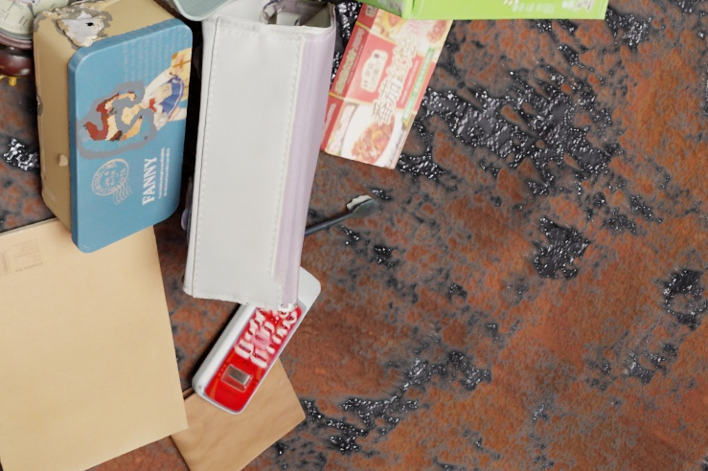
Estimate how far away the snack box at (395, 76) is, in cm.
72.3
